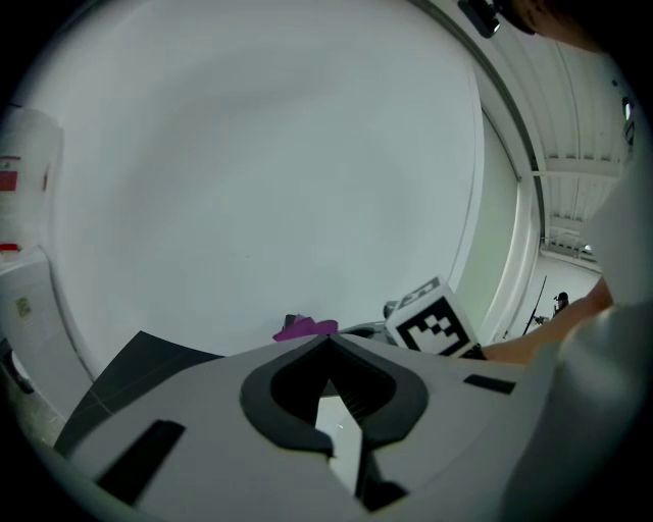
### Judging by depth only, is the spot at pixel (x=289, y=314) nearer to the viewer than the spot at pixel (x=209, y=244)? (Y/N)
N

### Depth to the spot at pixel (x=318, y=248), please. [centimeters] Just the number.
32.9

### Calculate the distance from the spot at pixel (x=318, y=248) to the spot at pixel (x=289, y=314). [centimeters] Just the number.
17.5

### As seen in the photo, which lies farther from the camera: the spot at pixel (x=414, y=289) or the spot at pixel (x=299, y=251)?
spot at pixel (x=414, y=289)

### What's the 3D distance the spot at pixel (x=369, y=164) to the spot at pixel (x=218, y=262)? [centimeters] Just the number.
39.1

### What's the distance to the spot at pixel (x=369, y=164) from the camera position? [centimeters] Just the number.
30.9

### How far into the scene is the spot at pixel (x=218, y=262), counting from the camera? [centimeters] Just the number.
28.1

